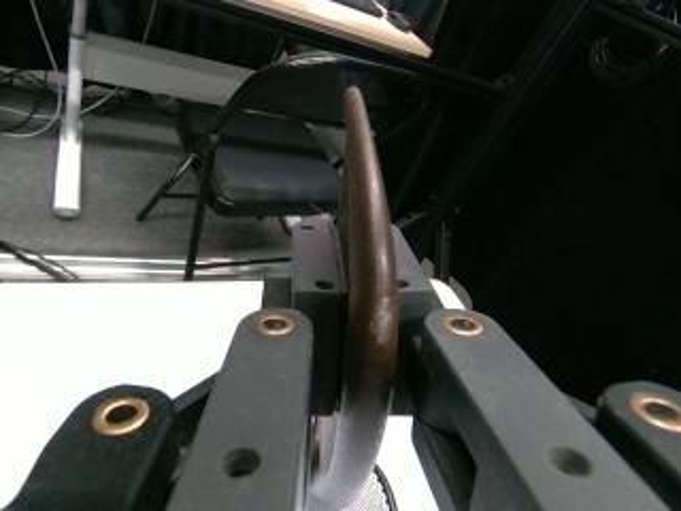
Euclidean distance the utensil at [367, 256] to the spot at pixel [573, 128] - 1.3 meters.
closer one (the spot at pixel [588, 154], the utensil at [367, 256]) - The utensil at [367, 256].
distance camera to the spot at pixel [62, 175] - 1.4 meters.
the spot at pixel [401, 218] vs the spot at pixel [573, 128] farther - The spot at pixel [401, 218].
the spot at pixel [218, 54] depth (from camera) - 1.6 meters.
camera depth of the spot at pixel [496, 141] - 1.3 meters.
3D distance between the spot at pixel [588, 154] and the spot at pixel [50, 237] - 1.5 meters.
